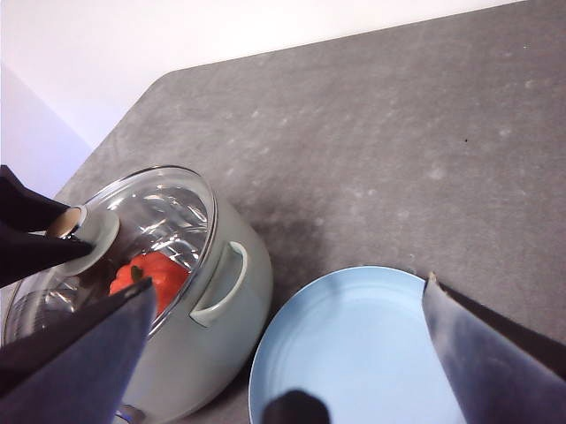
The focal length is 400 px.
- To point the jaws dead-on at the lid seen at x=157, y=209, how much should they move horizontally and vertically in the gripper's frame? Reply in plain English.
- Shift 6.1 inches left and 3.8 inches down.
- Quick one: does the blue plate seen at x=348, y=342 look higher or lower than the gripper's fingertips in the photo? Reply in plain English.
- In the photo, the blue plate seen at x=348, y=342 appears lower than the gripper's fingertips.
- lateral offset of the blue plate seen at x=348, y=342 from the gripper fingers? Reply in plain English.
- About 2.2 inches right.
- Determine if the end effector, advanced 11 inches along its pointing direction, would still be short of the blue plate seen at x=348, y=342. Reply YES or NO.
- NO
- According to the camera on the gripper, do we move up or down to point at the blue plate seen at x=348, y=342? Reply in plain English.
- Go down.
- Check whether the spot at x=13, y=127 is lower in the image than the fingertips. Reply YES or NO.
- NO.
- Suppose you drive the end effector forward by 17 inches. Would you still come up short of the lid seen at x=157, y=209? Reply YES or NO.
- NO
